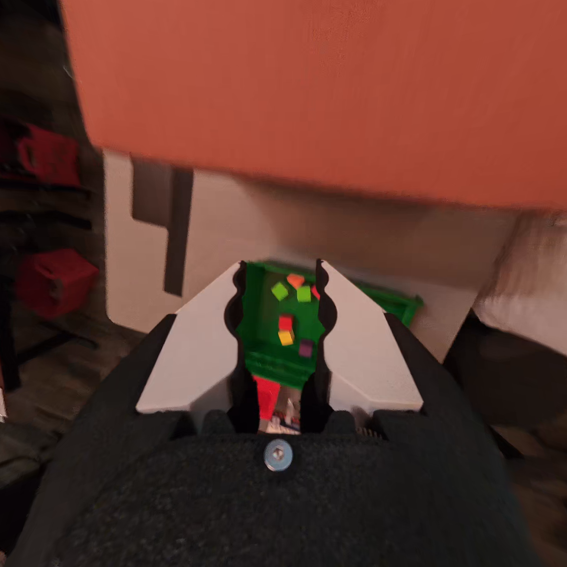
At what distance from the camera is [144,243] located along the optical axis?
53.5 centimetres

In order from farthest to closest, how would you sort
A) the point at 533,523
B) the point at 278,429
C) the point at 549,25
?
the point at 533,523
the point at 278,429
the point at 549,25

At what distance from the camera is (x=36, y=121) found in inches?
63.59

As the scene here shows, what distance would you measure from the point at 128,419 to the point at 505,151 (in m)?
0.22

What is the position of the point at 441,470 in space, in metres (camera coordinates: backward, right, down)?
(-0.050, 0.033, 0.039)

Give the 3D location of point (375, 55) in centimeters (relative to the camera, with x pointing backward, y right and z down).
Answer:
(-14.7, 5.5, -13.7)

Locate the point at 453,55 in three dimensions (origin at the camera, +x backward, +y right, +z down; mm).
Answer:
(-138, 96, -129)

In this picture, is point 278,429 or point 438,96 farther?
point 278,429

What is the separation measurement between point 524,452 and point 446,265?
6.833 feet

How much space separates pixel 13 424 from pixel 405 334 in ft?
14.01

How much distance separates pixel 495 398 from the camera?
99.6 centimetres

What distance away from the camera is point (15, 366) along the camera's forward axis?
1491mm

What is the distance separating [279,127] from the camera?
0.17m

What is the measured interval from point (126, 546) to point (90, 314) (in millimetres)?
2515

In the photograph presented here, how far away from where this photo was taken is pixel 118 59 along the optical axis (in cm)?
17.7

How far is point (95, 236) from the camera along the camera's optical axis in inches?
69.95

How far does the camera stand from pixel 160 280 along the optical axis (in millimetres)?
553

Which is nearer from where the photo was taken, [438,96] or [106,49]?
[438,96]

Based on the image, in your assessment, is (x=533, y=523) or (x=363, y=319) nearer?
(x=363, y=319)

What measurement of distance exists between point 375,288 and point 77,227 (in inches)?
85.35

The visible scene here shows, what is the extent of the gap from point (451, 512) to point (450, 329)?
1.646 ft

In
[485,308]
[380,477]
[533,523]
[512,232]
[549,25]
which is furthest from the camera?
[533,523]

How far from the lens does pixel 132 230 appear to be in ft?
1.75
